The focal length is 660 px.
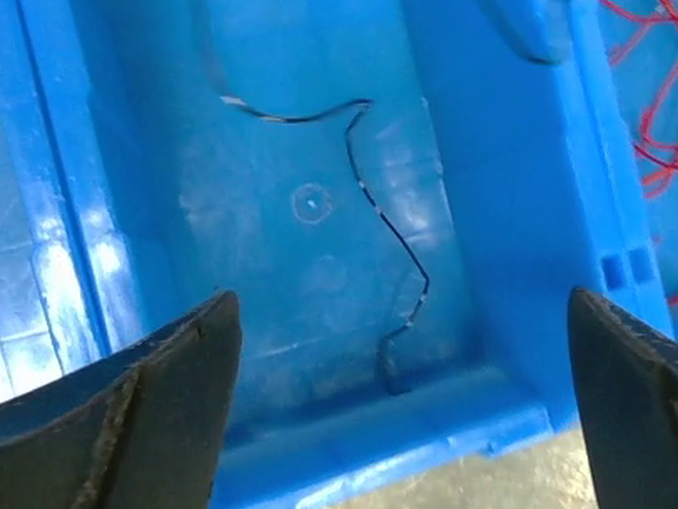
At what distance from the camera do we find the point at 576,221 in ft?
0.663

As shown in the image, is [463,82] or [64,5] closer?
[64,5]

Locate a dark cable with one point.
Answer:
[369, 192]

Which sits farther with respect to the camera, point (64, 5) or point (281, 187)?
point (281, 187)

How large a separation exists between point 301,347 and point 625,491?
0.192m

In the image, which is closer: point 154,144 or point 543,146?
point 543,146

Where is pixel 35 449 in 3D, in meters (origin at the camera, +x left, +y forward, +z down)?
(0.033, 0.076, 0.021)

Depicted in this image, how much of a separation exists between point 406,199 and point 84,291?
16.1 centimetres

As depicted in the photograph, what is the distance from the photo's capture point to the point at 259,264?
0.285 m

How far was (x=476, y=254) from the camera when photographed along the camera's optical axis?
283mm

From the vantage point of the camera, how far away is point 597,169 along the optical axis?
0.198 m

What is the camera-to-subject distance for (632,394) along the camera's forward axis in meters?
0.103

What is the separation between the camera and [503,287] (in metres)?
0.266

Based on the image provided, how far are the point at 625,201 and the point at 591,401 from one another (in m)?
0.095

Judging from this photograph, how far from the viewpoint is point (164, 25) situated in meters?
0.278

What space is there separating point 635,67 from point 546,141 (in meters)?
0.150

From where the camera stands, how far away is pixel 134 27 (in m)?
0.276

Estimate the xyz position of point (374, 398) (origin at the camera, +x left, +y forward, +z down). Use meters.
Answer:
(-0.016, 0.289, 0.063)
